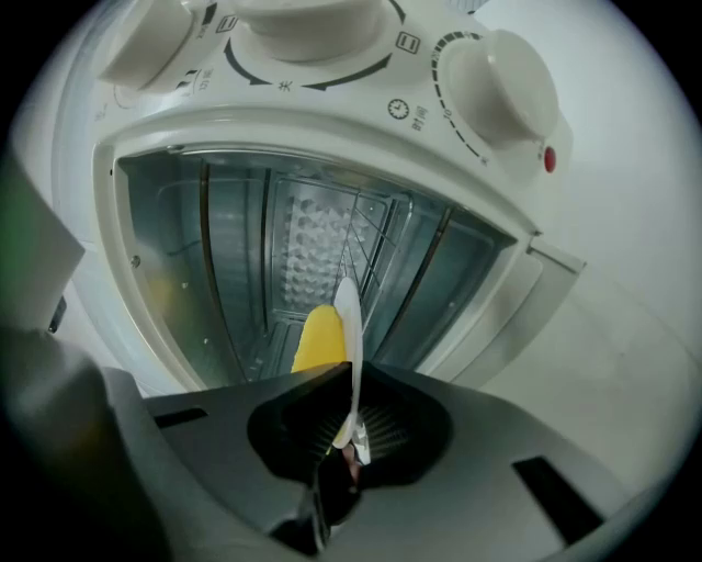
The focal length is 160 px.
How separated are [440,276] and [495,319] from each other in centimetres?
5.8

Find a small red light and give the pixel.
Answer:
[548, 157]

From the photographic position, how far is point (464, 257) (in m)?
0.112

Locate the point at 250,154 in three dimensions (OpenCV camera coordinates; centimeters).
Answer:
(-3.8, -4.6, 4.6)

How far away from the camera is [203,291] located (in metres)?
0.117

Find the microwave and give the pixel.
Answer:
[330, 144]

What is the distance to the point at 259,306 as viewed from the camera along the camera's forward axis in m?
0.304

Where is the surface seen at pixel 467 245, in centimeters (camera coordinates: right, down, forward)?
(8.5, -2.6, 10.8)

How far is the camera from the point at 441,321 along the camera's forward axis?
135mm

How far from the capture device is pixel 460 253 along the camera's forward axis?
11.5 centimetres

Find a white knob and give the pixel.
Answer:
(499,82)

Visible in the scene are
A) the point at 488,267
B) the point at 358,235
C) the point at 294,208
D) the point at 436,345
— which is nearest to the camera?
the point at 488,267

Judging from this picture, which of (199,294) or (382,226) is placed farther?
(382,226)

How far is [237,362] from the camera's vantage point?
187 millimetres

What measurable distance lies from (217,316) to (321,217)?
21.5 centimetres

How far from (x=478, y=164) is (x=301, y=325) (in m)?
0.388

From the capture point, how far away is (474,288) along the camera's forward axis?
103 mm

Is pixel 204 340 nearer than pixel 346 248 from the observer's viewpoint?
Yes

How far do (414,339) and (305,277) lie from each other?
24.2 centimetres

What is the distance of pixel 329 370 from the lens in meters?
0.088
